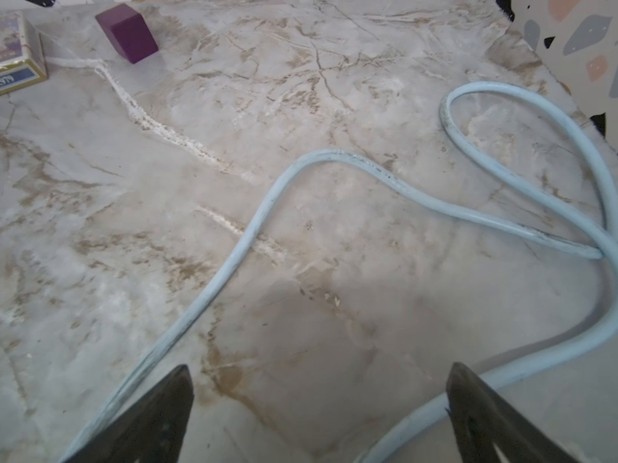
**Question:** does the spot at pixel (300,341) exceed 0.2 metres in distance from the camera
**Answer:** No.

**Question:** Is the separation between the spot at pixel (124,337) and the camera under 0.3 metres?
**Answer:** Yes.

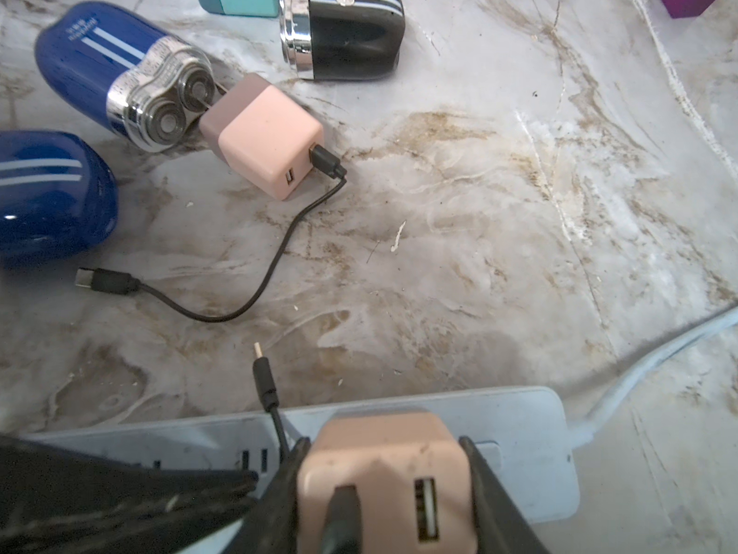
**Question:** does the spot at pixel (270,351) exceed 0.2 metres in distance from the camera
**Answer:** No.

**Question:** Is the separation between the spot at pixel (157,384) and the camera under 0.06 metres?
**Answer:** No.

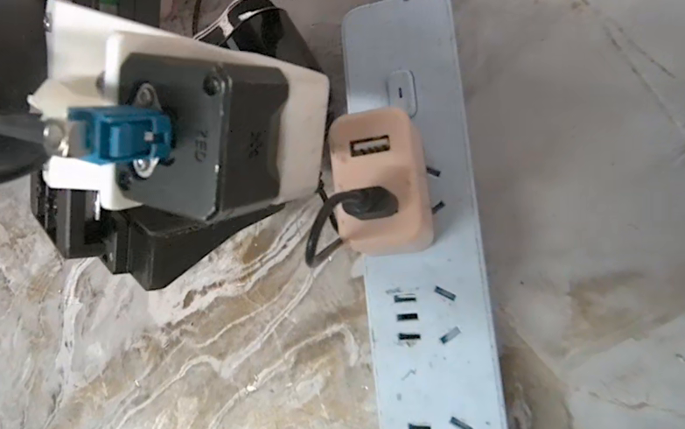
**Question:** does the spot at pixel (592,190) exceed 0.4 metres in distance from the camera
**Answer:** No.

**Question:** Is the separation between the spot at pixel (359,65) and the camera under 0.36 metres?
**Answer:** Yes.

